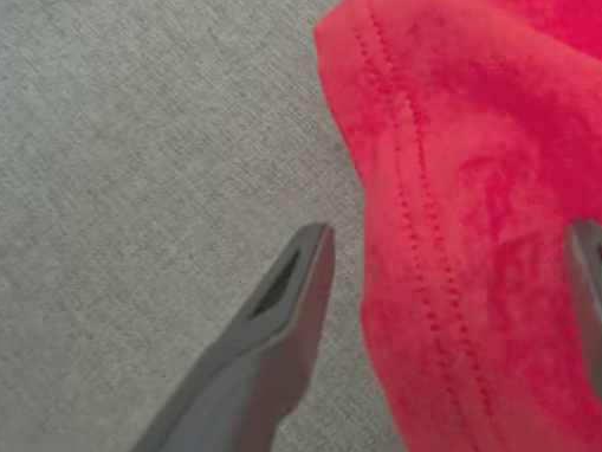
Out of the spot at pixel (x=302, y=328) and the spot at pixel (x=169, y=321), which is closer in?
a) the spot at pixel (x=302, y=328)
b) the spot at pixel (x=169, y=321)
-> a) the spot at pixel (x=302, y=328)
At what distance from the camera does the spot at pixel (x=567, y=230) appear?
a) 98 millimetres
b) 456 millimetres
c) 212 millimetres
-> a) 98 millimetres
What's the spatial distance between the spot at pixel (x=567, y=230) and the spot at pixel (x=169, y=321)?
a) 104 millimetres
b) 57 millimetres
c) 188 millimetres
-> a) 104 millimetres
